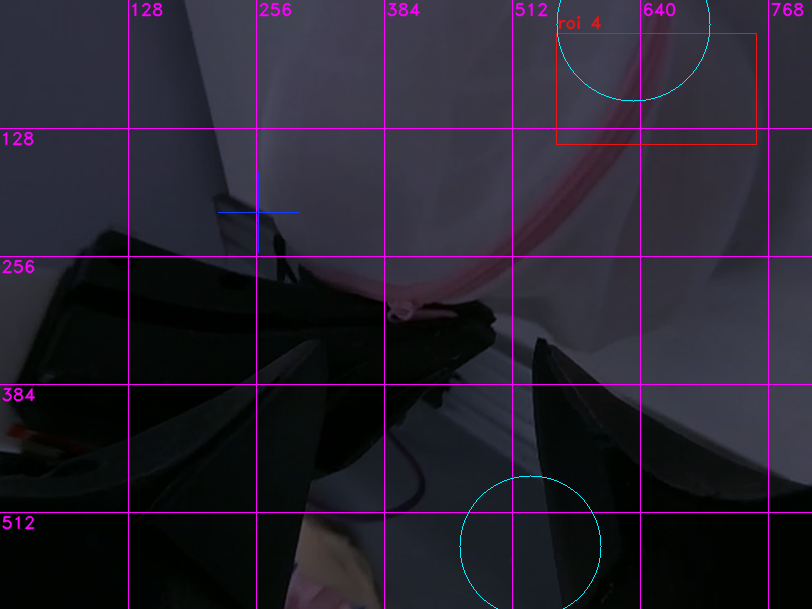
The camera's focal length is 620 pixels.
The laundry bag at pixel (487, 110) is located 7 cm from the end effector's fingertips.
